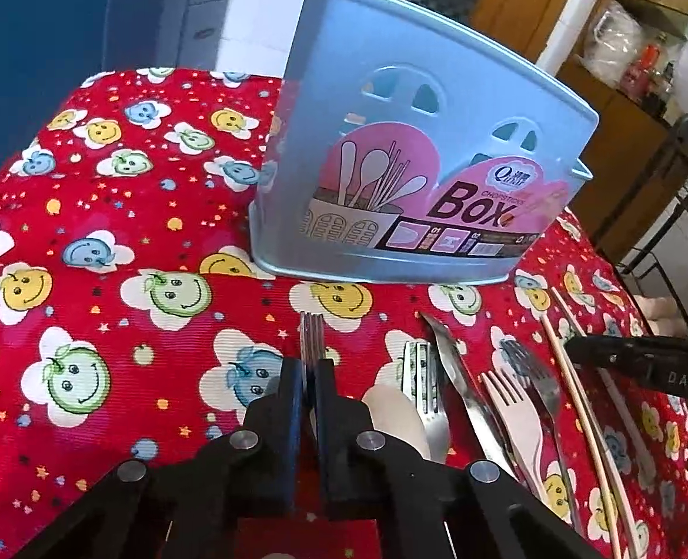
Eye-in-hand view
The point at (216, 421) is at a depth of 11.9 centimetres.
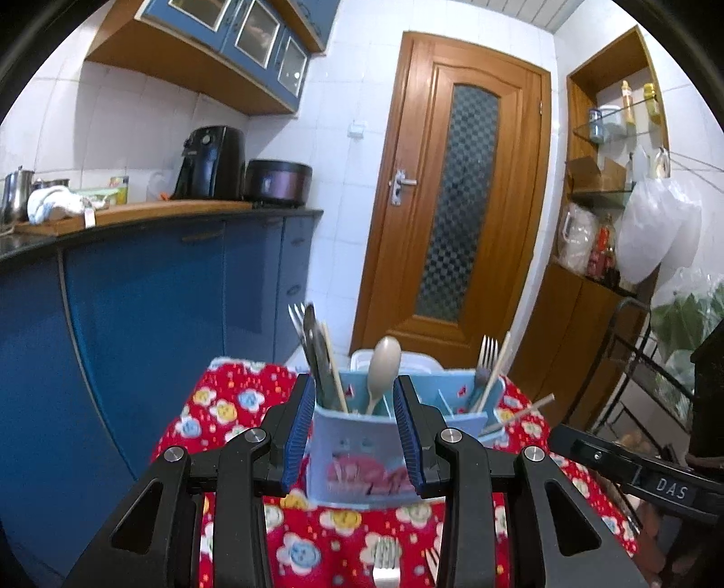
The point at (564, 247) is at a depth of 99.2 centimetres.
